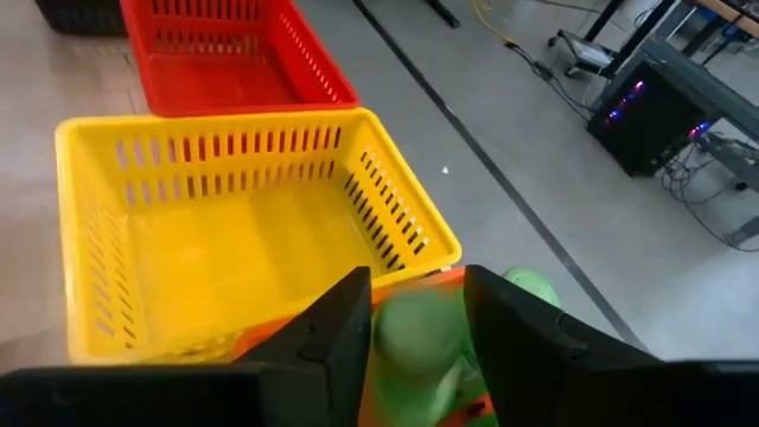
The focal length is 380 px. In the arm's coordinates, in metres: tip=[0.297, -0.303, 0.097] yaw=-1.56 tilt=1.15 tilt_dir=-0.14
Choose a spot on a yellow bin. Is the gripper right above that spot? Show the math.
Yellow bin: at (225, 225)
Where the gripper would land: (341, 395)
Offset right in the image ≈ -0.075 m
Offset up in the image ≈ 0.082 m
Image right, in the arm's axes = (cos(yaw), sin(yaw)) = (cos(-1.56), sin(-1.56)) = (0.011, -1.000)
Image up, in the arm's axes = (-sin(yaw), cos(yaw)) = (1.000, 0.011)
Move = offset right * image right + offset up * image up = -0.075 * (0.011, -1.000) + 0.082 * (1.000, 0.011) = (0.081, 0.076) m
New position = tip + move = (0.297, -0.303) + (0.081, 0.076) = (0.378, -0.227) m
Distance to move = sqrt(0.081^2 + 0.076^2) = 0.111 m
Lined up (within 0.02 m)? 0.111 >= 0.02, so no
